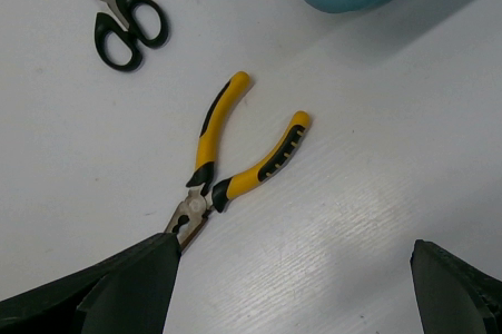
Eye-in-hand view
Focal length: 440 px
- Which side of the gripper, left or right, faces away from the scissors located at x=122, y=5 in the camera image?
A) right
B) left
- A
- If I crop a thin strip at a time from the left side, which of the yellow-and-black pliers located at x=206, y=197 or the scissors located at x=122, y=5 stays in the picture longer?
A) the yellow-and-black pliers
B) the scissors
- A
